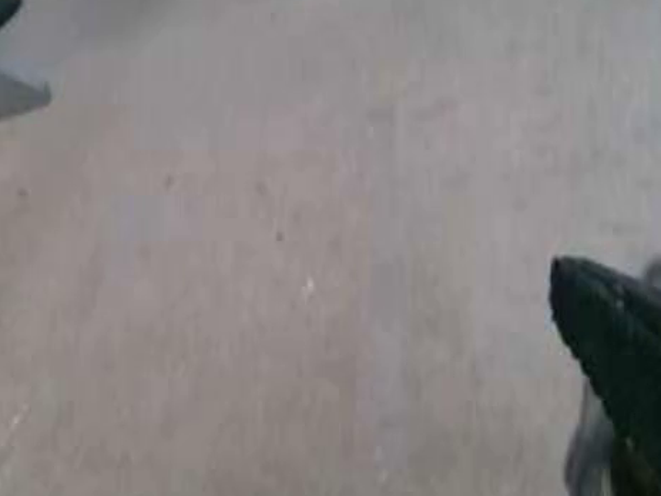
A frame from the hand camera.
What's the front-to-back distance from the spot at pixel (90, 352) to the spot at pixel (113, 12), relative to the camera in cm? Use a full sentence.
Along the viewing axis, the spot at pixel (113, 12) lies beyond the spot at pixel (90, 352) by 85.4cm.
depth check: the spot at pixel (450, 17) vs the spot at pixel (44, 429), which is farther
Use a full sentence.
Comparing the spot at pixel (44, 429) and the spot at pixel (450, 17), the more distant object is the spot at pixel (450, 17).
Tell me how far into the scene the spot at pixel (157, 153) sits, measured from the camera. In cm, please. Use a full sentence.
Along the camera's viewing axis, the spot at pixel (157, 153) is 113.9cm out.
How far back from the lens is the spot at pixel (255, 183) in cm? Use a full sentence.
The spot at pixel (255, 183) lies at roughly 100.5cm from the camera.
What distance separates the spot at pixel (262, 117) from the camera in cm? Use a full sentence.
Relative to the camera, the spot at pixel (262, 117) sits at a depth of 112.9cm.
